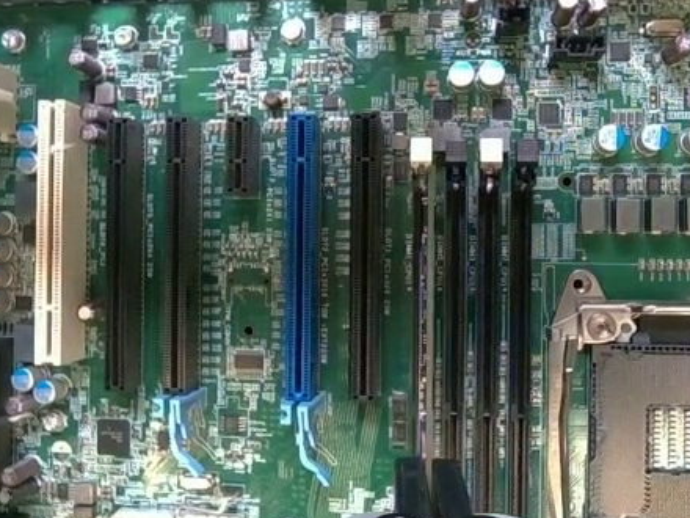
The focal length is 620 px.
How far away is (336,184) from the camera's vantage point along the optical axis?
0.203 meters

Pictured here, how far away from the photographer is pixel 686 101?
0.185 m

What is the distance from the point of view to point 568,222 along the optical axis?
0.191 meters

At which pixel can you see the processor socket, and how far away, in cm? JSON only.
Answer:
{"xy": [670, 427], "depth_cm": 18.6}

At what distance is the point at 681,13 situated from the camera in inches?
7.28

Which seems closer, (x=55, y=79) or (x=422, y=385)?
(x=422, y=385)

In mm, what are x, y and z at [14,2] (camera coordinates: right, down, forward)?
(-116, -90, 219)

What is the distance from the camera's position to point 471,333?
0.195 meters

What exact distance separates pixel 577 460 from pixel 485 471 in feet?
0.096

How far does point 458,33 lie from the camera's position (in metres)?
0.196

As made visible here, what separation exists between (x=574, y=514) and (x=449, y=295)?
0.079 meters

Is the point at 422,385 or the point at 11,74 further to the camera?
the point at 11,74

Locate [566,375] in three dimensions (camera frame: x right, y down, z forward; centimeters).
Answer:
(7.0, 3.7, 19.0)

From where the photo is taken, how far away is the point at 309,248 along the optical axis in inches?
7.88

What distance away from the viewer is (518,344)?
192mm

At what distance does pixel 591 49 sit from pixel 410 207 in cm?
7.3

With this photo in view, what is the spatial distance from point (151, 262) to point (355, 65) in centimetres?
9.6
